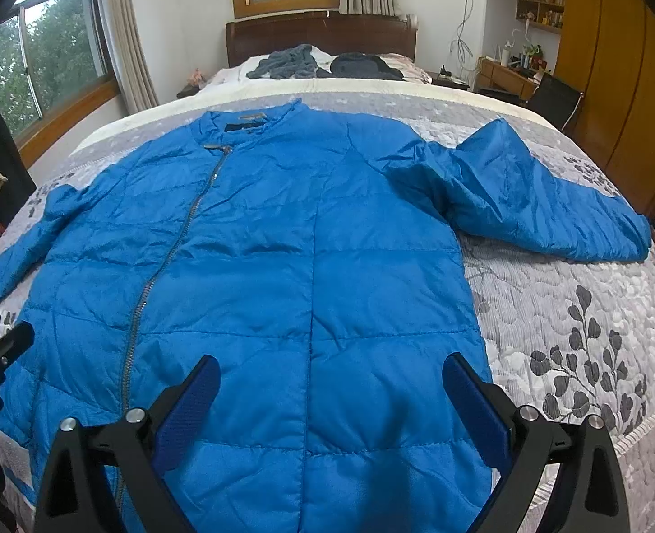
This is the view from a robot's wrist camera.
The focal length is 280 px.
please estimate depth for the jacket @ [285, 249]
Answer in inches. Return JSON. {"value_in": 7.4}
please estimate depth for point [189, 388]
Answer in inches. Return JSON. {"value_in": 3.1}
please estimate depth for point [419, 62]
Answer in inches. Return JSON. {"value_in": 83.2}
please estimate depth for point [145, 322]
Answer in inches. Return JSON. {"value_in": 5.4}
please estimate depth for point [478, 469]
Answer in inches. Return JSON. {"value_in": 3.6}
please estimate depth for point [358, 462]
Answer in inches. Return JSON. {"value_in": 3.9}
